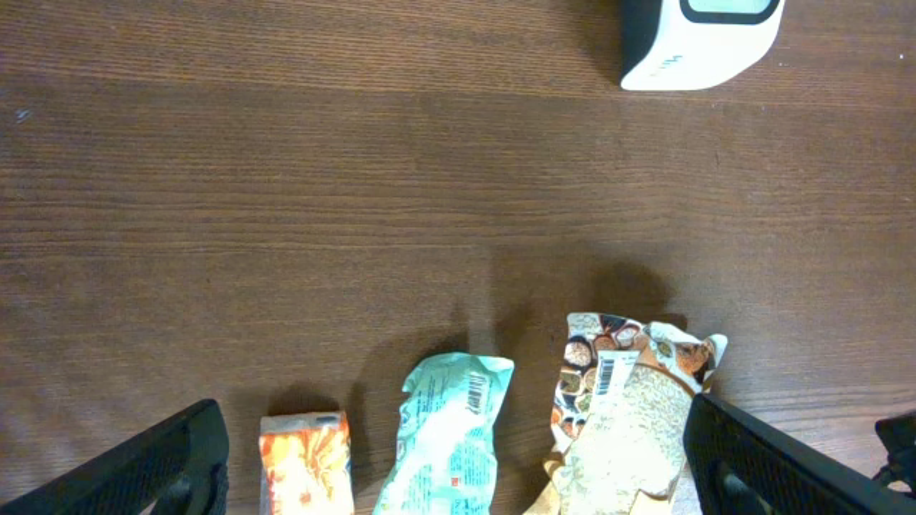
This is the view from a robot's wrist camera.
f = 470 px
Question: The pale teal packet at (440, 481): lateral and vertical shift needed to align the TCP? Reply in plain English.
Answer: Move the gripper 1.2cm left and 17.8cm down.

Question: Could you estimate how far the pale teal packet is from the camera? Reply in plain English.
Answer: 28.7cm.

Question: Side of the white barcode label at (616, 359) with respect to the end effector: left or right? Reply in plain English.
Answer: For the white barcode label at (616, 359), it's right.

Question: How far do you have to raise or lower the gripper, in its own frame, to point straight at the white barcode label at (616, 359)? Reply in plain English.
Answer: Shift 12.2cm down.

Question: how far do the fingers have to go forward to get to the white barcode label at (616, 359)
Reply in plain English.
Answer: Estimated 17.4cm.

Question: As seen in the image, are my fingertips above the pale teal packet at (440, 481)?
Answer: Yes.

